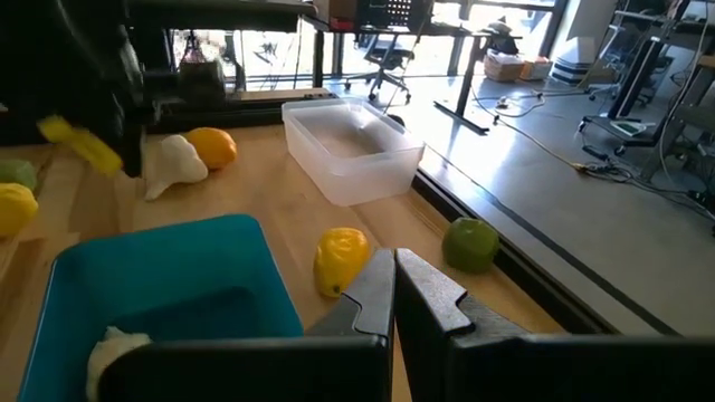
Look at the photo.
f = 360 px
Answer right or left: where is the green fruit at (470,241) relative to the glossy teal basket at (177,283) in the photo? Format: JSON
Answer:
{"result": "right"}
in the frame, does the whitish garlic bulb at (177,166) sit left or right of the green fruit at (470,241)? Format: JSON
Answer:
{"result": "left"}
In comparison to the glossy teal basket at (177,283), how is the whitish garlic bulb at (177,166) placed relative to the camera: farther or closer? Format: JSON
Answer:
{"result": "farther"}
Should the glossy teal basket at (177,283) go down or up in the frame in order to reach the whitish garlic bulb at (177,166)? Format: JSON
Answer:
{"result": "up"}
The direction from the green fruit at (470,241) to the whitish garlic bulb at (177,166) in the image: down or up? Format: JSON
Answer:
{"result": "up"}
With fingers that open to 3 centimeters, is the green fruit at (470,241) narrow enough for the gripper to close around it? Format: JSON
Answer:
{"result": false}
